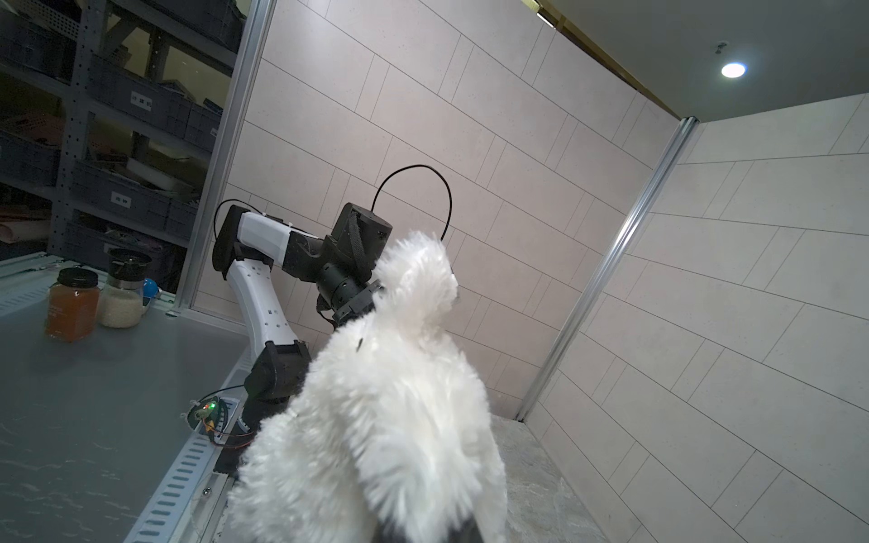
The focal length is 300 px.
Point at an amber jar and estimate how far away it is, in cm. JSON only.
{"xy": [74, 295], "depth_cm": 48.2}
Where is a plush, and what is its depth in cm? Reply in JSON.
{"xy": [378, 451], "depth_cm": 8.0}
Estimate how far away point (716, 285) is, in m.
0.671
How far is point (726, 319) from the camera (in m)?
0.635
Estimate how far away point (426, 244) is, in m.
0.128
